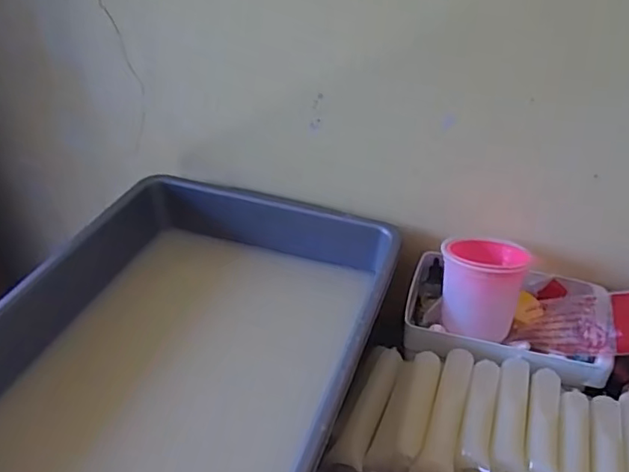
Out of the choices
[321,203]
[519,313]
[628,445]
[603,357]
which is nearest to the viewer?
[628,445]

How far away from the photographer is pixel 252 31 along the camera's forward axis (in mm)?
556

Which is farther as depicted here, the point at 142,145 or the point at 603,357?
the point at 142,145

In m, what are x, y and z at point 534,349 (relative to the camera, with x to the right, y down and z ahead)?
(0.212, 0.109, 0.524)

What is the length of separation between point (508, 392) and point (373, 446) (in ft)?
0.408

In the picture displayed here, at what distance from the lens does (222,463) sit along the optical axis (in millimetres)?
531

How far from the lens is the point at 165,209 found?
25.80 inches

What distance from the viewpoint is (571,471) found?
0.420 m

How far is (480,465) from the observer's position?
17.12 inches

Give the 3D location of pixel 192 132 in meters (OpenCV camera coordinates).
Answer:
(-0.128, -0.113, 0.648)

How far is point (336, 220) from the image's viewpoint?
60.4 cm

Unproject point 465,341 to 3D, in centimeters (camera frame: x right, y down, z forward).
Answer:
(14.2, 9.8, 51.7)

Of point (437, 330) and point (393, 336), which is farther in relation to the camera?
point (393, 336)

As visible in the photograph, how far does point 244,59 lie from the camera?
578mm

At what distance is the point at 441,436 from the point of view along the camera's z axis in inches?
17.53

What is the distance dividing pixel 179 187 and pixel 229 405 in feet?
0.792

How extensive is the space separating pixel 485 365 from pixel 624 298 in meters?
0.147

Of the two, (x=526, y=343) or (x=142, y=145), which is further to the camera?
(x=142, y=145)

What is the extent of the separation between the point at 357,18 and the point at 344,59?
0.129ft

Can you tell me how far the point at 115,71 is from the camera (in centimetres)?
63.1

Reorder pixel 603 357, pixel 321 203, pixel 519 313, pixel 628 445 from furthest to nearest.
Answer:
pixel 321 203
pixel 519 313
pixel 603 357
pixel 628 445

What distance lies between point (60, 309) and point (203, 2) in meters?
0.319

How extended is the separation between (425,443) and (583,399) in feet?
0.478
